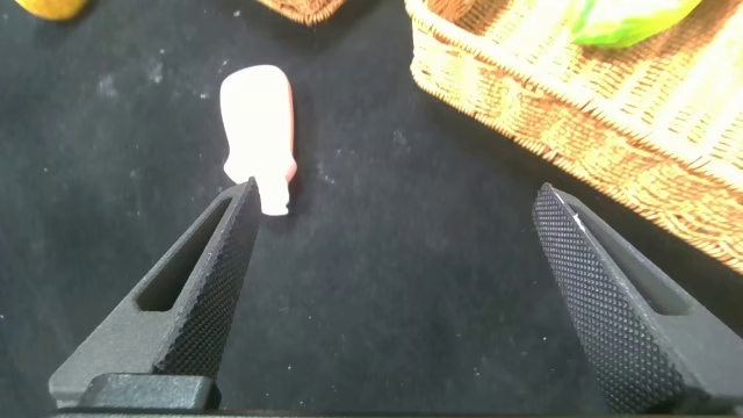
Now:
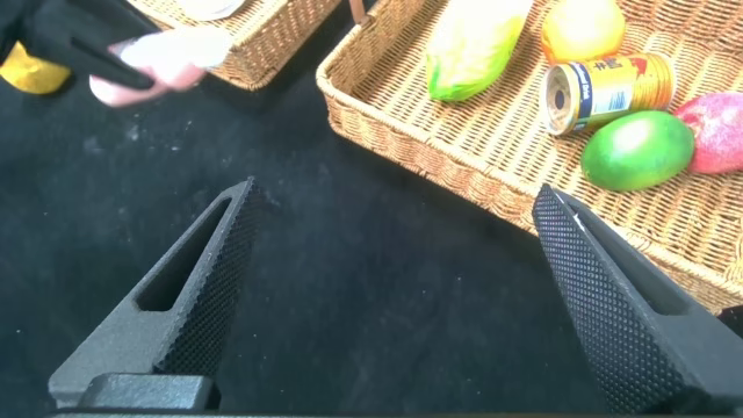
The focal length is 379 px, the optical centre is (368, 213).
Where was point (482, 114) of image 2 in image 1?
[648, 71]
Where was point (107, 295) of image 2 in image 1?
[106, 284]
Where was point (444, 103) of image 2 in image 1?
[587, 52]
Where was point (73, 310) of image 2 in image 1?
[65, 299]
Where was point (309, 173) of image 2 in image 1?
[379, 142]
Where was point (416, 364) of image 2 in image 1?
out of view
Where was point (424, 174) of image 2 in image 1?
[552, 157]
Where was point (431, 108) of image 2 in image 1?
[566, 59]
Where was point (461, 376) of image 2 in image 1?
out of view
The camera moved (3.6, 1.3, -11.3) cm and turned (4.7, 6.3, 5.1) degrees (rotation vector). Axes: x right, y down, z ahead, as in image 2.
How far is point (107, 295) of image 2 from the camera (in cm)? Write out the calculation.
In image 1: (106, 284)
Lens distortion: small
With the camera's turn undone = (106, 284) rotated by (-4.7, -6.3, -5.1) degrees = (42, 353)
Disparity in x = 42 − 107 = -65 px
Pixels from centre = 42 − 368 = -326 px
Depth = (focal length × move right − pixels from centre × move ahead) / disparity = (379 × 3.6 − (-326) × (-11.3)) / (-65) = (1364.4 − 3683.8) / (-65) = -2319.4 / (-65) = 35.7 cm
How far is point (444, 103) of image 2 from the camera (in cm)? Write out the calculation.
In image 1: (587, 52)
Lens distortion: small
With the camera's turn undone = (587, 52) rotated by (-4.7, -6.3, -5.1) degrees = (517, 79)
Disparity in x = 517 − 444 = 73 px
Pixels from centre = 517 − 368 = 149 px
Depth = (focal length × move right − pixels from centre × move ahead) / disparity = (379 × 3.6 − 149 × (-11.3)) / 73 = (1364.4 − (-1683.7)) / 73 = 3048.1 / 73 = 41.8 cm
